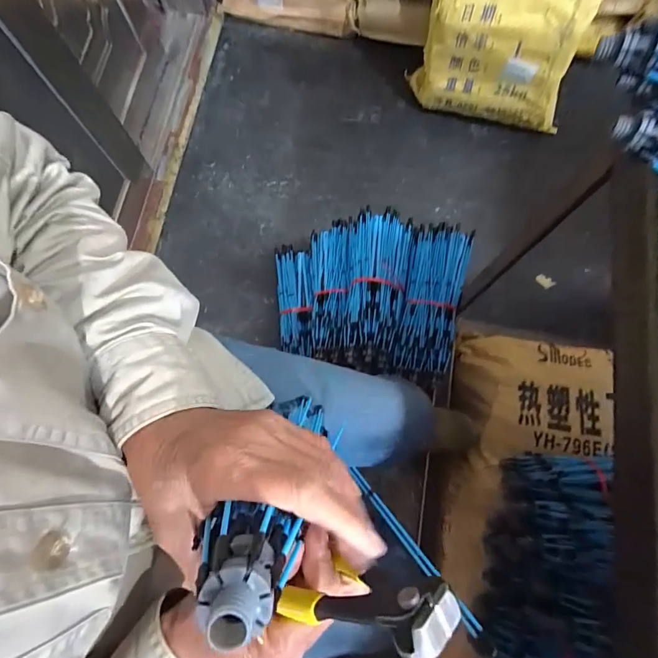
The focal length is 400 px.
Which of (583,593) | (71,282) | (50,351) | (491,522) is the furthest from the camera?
(491,522)

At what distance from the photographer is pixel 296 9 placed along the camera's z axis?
1.187 meters

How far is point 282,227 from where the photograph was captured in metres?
1.112

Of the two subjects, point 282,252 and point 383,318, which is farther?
point 282,252

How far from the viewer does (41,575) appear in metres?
0.150

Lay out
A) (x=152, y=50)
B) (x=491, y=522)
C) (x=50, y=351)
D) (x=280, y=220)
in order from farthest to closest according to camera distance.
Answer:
(x=152, y=50), (x=280, y=220), (x=491, y=522), (x=50, y=351)

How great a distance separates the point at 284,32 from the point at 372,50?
284mm

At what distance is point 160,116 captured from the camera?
3.758 feet

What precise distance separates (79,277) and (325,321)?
0.636m

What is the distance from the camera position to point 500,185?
111.9 cm

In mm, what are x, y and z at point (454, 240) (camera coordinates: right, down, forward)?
(241, -170, 761)

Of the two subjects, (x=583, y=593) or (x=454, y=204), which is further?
(x=454, y=204)

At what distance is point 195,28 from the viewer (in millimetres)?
1266

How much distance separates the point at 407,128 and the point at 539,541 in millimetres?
1093

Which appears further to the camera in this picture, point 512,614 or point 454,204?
point 454,204

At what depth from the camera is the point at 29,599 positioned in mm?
142

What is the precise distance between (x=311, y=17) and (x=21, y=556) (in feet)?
4.838

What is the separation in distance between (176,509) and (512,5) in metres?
1.194

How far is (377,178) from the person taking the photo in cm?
117.5

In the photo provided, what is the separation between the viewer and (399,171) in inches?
46.11

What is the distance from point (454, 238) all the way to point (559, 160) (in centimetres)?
52.4

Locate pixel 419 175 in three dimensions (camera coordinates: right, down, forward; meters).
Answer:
(0.263, -0.448, 1.157)

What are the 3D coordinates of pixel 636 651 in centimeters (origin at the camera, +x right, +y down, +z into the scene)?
(39.6, 41.5, 51.3)
